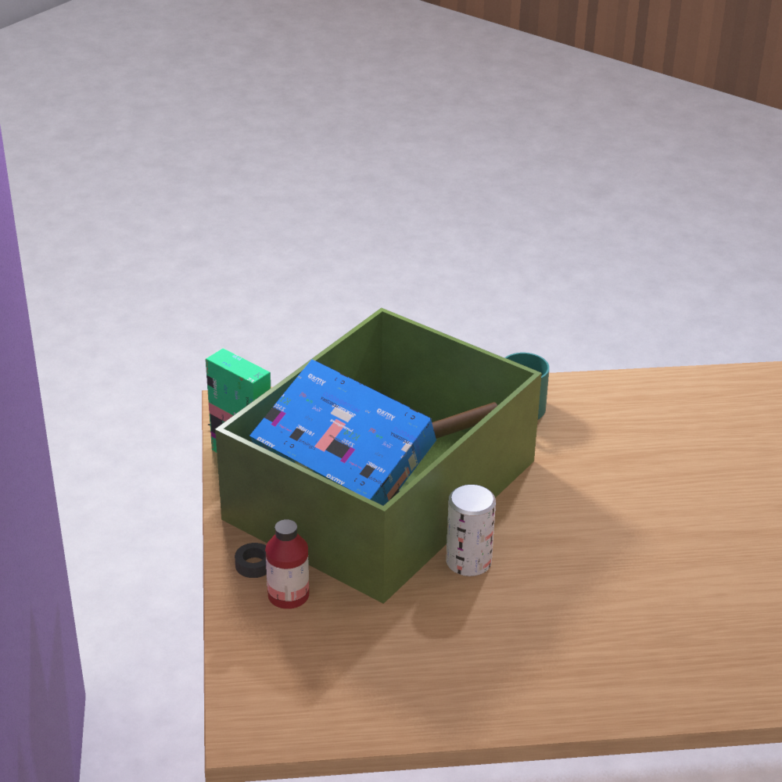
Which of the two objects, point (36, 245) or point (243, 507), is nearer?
point (243, 507)

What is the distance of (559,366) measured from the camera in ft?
12.81

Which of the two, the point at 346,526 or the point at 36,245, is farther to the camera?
the point at 36,245

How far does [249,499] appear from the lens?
2.25 metres

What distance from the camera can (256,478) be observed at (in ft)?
7.28

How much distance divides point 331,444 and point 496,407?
0.836 ft

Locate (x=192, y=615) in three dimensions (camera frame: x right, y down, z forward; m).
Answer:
(-0.404, 0.459, 3.174)

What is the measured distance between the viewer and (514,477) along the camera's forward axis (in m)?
2.40

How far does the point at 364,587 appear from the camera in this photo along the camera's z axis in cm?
219.0

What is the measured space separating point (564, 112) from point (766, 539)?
2.99 metres

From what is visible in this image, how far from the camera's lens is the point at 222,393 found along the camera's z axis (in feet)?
7.76

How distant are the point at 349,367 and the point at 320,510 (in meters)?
0.35

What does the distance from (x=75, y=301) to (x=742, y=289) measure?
5.869 ft

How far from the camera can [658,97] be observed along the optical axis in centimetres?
516.9

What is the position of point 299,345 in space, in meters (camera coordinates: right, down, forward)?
(-0.232, -0.117, 3.968)

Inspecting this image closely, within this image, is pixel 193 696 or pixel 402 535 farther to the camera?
pixel 193 696

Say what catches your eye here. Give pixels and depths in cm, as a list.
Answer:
- box (346,432): 221.1 cm

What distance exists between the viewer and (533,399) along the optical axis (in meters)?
2.36
